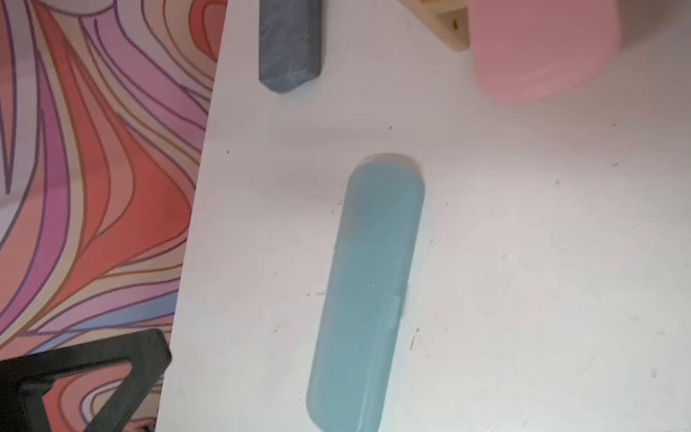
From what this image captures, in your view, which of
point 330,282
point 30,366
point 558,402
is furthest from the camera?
point 330,282

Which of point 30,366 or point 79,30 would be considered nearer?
point 30,366

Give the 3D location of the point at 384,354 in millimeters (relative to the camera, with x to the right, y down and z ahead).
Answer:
(33, 103, 341)

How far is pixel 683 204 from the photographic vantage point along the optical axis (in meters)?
0.23

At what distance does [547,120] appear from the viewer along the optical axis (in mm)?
291

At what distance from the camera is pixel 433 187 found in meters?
0.35

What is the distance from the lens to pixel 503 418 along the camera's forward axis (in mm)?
276

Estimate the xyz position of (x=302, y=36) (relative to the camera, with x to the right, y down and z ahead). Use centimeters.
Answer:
(-3.9, -16.7, 46.6)

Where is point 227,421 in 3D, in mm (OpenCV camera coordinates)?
(-124, 210, 491)

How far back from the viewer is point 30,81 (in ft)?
1.81

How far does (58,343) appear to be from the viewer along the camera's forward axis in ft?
1.88

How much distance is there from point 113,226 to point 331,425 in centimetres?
39.9

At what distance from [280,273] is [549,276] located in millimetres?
281

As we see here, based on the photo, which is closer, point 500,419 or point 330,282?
point 500,419

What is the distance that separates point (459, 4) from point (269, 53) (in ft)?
0.82

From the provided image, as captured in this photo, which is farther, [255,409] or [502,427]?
[255,409]

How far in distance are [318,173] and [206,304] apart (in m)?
0.22

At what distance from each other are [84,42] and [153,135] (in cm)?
11.6

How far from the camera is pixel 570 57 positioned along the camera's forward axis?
0.682 feet

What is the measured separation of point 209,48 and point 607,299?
2.017ft

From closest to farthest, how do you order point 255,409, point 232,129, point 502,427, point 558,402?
point 558,402, point 502,427, point 255,409, point 232,129

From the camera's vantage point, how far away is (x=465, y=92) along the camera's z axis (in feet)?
1.13

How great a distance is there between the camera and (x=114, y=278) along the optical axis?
1.997 feet
